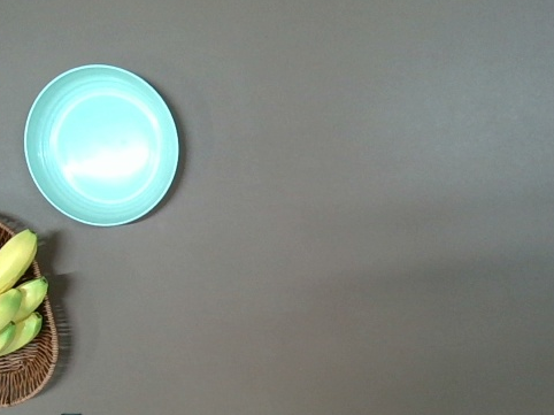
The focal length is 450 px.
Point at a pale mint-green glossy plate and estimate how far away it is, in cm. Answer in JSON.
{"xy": [100, 140], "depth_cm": 58.0}
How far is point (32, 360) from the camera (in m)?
0.64
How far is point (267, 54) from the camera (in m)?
0.56
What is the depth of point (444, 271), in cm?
60.7
